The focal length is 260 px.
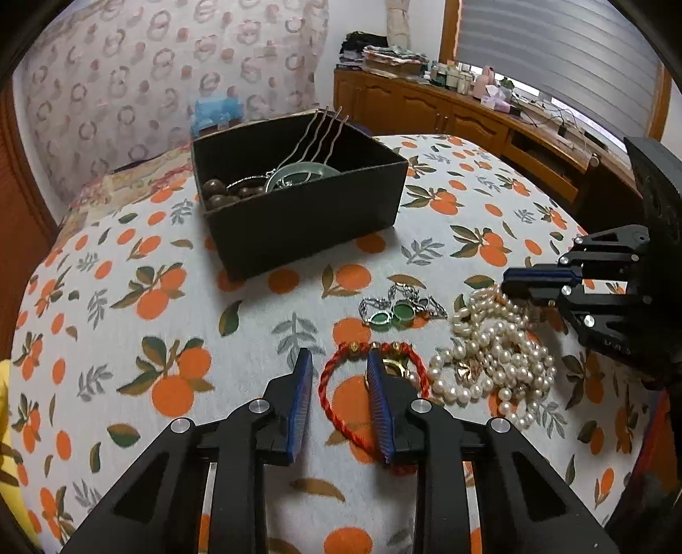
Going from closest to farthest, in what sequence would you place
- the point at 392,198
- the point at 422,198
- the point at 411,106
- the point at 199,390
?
the point at 199,390
the point at 392,198
the point at 422,198
the point at 411,106

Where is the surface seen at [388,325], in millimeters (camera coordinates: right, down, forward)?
(27, 27, 145)

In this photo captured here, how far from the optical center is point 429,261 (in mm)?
180

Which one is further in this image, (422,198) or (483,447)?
(422,198)

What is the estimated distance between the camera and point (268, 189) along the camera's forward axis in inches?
7.05

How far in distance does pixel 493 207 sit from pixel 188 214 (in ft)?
0.978

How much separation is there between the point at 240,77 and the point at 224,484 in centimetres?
215.8

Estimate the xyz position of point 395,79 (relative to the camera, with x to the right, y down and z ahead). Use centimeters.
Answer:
(34.6, -127.9, 132.2)

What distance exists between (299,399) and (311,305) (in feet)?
0.236

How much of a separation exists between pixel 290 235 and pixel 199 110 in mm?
1997

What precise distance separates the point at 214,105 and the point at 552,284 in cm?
209.0

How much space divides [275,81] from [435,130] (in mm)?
1239

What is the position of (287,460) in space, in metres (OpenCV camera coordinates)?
(-0.015, 0.052, 0.061)

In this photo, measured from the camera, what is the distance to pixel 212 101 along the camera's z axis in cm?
143.5

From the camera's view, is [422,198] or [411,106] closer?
[422,198]

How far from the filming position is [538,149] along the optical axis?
93.5cm

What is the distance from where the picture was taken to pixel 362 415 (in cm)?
11.3

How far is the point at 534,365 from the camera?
0.379ft

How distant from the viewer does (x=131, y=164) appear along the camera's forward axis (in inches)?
37.29

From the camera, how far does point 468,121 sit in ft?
3.527

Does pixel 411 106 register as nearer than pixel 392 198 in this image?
No

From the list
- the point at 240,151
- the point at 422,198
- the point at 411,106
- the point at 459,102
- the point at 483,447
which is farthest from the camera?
the point at 411,106

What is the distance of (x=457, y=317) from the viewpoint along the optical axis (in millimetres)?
151
